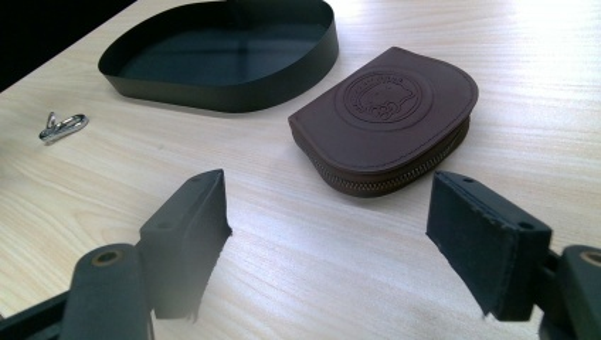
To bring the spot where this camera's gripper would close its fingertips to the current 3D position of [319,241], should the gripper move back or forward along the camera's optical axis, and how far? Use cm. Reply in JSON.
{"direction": "forward", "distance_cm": 6.0}

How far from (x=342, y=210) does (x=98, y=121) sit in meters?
0.29

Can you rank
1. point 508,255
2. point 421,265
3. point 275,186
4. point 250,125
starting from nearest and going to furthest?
point 508,255 → point 421,265 → point 275,186 → point 250,125

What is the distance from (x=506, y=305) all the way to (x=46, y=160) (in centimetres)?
38.0

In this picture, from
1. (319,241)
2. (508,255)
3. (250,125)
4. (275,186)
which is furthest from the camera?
(250,125)

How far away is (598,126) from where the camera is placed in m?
0.17

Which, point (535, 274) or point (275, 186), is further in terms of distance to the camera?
point (275, 186)

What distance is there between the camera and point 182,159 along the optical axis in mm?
249

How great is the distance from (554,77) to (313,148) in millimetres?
171

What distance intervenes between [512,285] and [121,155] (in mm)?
295

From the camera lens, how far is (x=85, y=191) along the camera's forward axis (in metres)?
0.25

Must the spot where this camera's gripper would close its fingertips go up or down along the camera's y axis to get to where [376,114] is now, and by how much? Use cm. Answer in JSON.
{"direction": "up", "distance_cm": 4.0}

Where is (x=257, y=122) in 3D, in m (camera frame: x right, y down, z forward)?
(-0.035, -0.039, 0.254)

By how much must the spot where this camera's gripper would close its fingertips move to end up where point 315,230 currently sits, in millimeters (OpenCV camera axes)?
(0, 28, 65)

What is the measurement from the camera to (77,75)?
428mm

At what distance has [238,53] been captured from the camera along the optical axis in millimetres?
339

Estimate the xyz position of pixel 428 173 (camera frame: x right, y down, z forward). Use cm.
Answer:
(7.6, 0.2, 18.2)

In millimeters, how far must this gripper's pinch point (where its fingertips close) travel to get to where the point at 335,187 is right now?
76

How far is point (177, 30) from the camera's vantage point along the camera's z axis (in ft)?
1.40

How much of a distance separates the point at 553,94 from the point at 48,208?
1.254 ft

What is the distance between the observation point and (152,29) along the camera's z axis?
0.41m

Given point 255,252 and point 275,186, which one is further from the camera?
point 275,186

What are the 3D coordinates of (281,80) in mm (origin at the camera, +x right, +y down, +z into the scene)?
(-15, -72, 246)

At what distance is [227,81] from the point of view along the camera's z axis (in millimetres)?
307

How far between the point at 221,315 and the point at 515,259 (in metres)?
0.14

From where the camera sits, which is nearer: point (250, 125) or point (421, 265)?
point (421, 265)

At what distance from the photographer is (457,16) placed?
0.28 m
